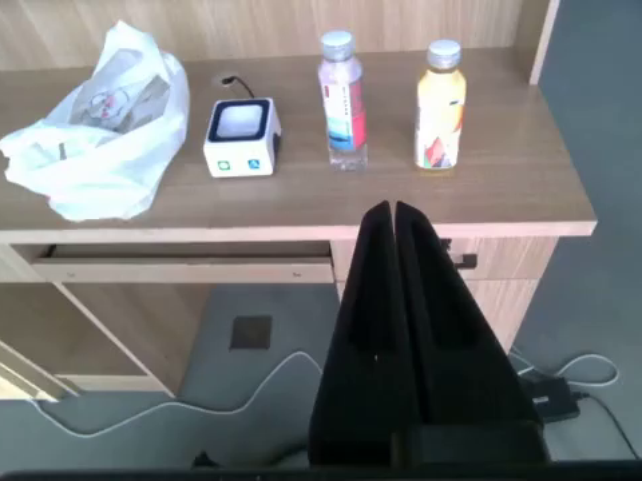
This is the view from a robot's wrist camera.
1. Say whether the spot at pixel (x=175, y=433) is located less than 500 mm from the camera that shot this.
no
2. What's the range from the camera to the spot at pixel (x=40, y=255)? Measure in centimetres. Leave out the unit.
71.9
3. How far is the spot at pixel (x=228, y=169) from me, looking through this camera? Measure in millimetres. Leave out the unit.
642
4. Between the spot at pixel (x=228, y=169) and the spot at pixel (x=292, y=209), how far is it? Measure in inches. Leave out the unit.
4.6
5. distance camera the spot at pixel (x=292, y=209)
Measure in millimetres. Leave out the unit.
612
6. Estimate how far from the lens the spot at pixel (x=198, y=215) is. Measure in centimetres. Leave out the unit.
61.5
